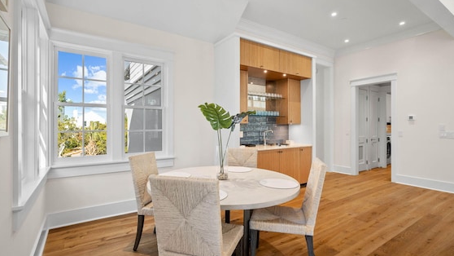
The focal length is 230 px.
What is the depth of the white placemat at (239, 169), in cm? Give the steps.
Opposite edges: (226, 169), (252, 170)
Real size ≈ 28.9 cm
Size in pixels = √((252 − 226)² + (170 − 169)²) = 26 px
Depth = focal length × real size ÷ size in pixels = 230 × 28.9 ÷ 26 = 255.7 cm
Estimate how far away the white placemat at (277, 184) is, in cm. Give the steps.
Opposite edges: (259, 182), (300, 185)
Real size ≈ 35.5 cm
Size in pixels = √((300 − 259)² + (185 − 182)²) = 41 px
Depth = focal length × real size ÷ size in pixels = 230 × 35.5 ÷ 41 = 199.1 cm
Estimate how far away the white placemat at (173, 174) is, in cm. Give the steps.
Opposite edges: (160, 173), (190, 175)
Real size ≈ 30.8 cm
Size in pixels = √((190 − 160)² + (175 − 173)²) = 30 px
Depth = focal length × real size ÷ size in pixels = 230 × 30.8 ÷ 30 = 236.1 cm
